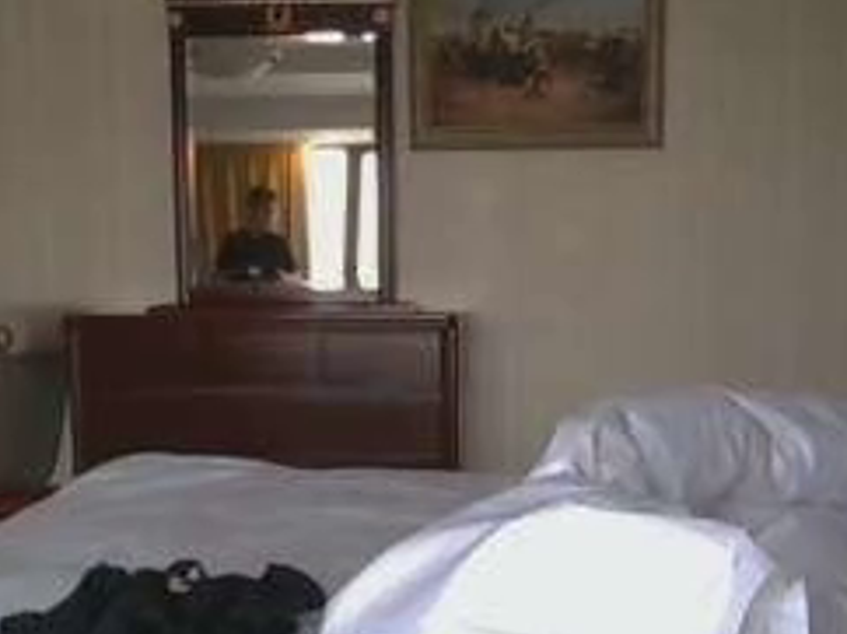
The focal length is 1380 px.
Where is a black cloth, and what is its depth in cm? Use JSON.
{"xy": [180, 628], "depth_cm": 121.1}
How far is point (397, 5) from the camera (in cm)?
426.7
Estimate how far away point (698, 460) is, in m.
1.102
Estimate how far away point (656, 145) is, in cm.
431.2
